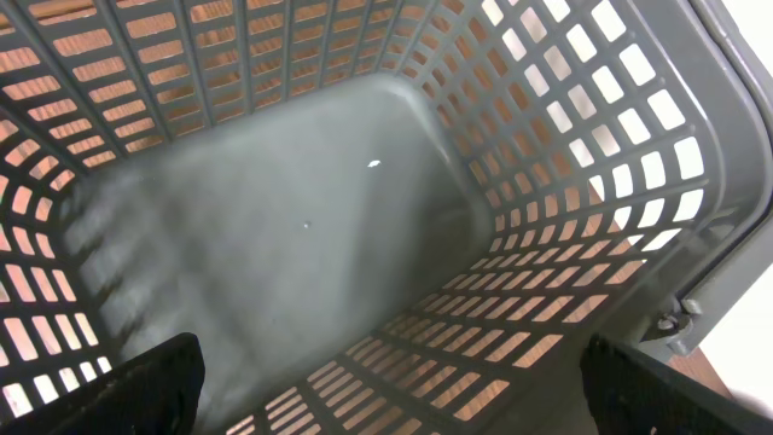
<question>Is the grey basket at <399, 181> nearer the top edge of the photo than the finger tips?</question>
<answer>Yep.</answer>
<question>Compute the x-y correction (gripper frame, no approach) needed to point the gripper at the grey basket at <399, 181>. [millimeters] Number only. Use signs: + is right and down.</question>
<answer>(10, 68)</answer>
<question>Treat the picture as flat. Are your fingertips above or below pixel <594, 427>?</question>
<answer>Above.</answer>
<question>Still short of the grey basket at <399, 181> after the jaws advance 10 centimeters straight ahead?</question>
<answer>Yep.</answer>
